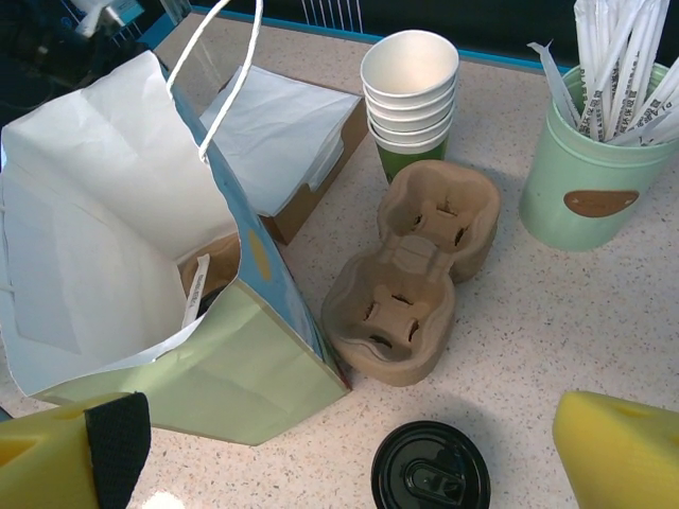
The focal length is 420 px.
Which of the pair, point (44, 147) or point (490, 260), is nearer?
point (44, 147)

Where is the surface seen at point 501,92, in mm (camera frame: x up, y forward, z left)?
(228, 567, -220)

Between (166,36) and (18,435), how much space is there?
98.0 centimetres

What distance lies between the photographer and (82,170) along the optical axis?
32.6 cm

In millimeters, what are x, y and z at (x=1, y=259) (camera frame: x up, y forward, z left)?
(0, 228, 188)

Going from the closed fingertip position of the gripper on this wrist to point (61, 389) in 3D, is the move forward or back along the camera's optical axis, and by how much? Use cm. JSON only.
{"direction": "forward", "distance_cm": 8.9}

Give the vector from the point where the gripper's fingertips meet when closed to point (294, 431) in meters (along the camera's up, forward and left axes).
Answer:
(-0.135, 0.314, 0.047)

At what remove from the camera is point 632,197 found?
0.359 metres

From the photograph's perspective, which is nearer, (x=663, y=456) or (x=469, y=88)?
(x=663, y=456)

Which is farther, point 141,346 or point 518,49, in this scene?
point 518,49

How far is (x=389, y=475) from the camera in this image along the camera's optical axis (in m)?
0.334

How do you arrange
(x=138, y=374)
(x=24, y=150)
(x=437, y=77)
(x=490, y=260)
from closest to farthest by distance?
(x=138, y=374) → (x=24, y=150) → (x=437, y=77) → (x=490, y=260)

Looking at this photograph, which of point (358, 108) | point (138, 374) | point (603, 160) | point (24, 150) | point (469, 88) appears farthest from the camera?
point (469, 88)

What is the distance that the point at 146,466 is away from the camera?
0.417m

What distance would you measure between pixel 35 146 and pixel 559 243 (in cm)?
47.5

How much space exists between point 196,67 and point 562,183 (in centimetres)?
64.0

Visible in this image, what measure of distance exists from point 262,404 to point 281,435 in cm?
12.1

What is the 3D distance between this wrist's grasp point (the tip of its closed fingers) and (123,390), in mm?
155

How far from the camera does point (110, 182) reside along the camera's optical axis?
0.347 meters

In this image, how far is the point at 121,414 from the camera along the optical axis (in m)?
0.084

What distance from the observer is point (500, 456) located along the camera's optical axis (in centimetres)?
36.4

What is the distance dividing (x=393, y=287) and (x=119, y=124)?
266mm

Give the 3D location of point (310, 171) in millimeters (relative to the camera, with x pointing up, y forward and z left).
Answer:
(103, 490, 36)

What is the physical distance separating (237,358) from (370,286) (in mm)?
186

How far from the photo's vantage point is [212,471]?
403mm

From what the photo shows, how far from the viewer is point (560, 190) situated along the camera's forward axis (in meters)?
0.378

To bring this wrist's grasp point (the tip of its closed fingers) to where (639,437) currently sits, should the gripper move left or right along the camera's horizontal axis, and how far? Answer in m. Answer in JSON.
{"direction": "right", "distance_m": 0.048}
